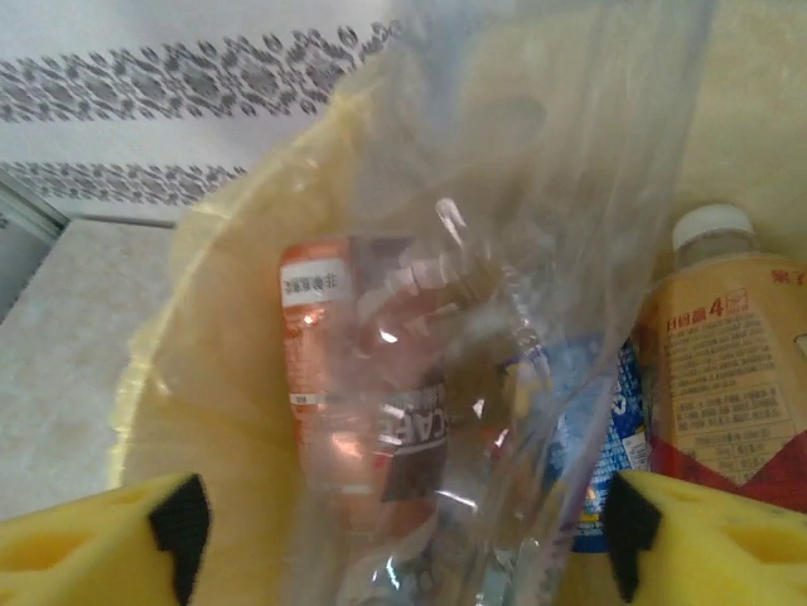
[INFO] lateral move to align with the brown-label bottle located at (725, 366) (cm; use signs: + is right): +9.8
[INFO] L/R of the blue-label bottle located at (618, 436) w.r.t. gripper: right
[INFO] end effector to the blue-label bottle located at (618, 436) axial (cm): 7.3
